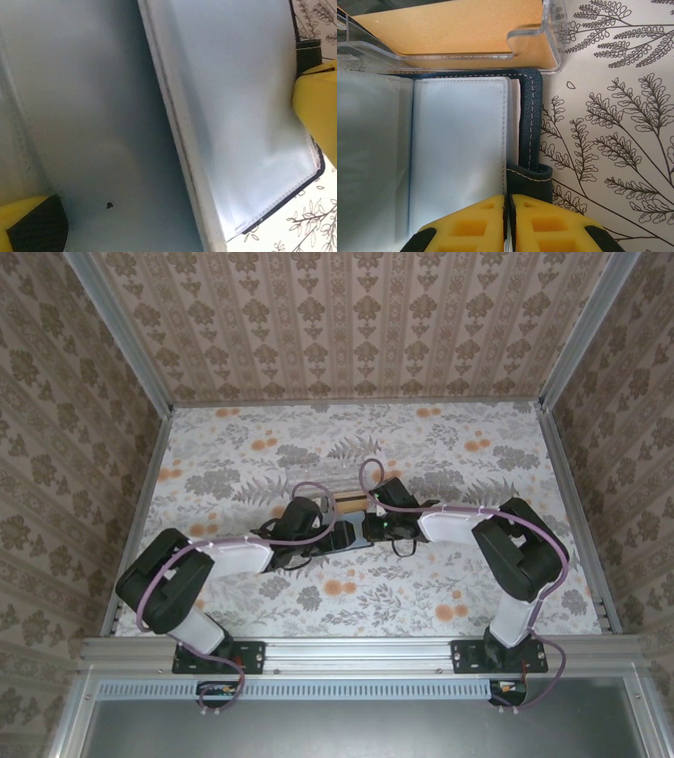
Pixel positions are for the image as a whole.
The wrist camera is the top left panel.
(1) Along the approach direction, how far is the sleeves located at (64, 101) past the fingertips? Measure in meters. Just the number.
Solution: 0.01
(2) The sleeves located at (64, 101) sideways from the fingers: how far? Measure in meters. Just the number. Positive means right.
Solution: -0.04
